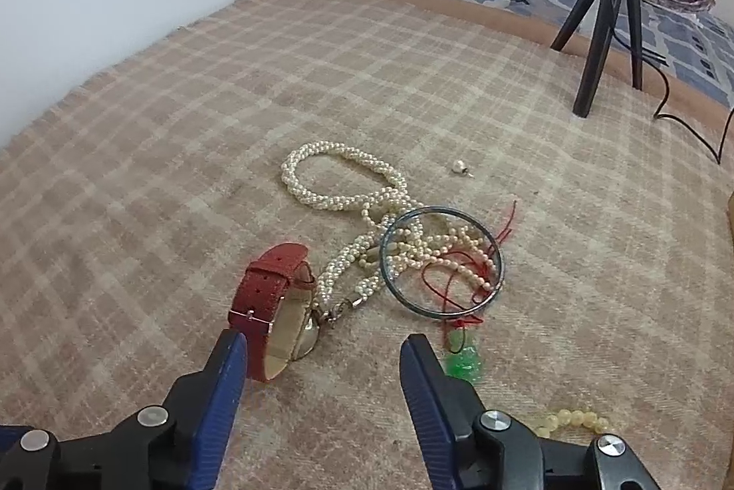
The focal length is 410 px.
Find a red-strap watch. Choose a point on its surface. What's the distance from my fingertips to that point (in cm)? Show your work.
Where the fingertips would meet: pixel (321, 344), depth ≈ 12.9 cm
Red-strap watch: pixel (275, 309), depth ≈ 15.8 cm
Ahead = object depth - fingertip depth = 15.8 - 12.9 = 2.9 cm
Right of the fingertips ≈ -1.8 cm
Down from the fingertips ≈ -0.6 cm
Straight-line distance = √(ahead² + right² + down²) = √(2.9² + (-1.8)² + (-0.6)²) = 3.5 cm
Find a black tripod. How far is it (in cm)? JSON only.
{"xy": [608, 36], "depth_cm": 27.7}
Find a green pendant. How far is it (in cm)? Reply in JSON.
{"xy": [465, 362], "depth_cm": 17.7}
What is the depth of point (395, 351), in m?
0.188
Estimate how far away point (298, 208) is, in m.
0.256
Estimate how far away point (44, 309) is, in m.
0.225
